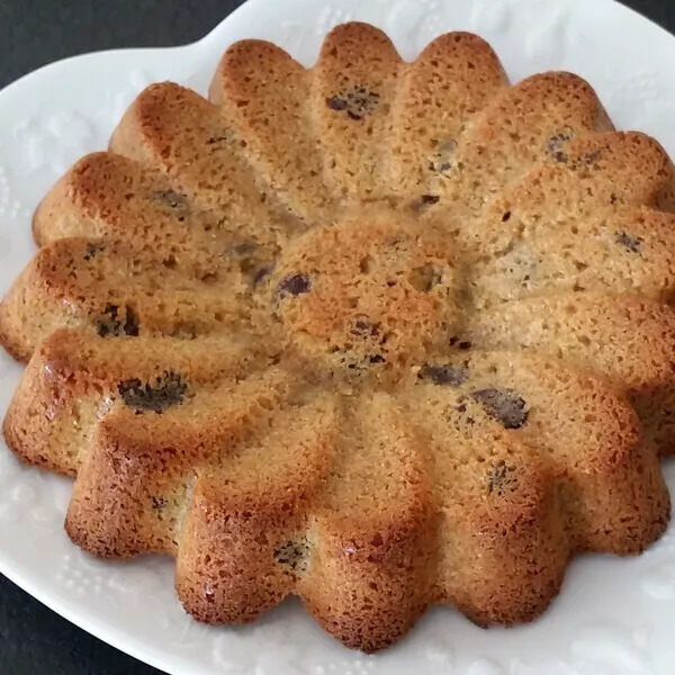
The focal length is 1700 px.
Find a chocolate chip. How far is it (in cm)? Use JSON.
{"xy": [154, 393], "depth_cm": 51.7}
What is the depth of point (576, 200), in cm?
55.0
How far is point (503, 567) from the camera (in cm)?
48.8
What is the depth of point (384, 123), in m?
0.58
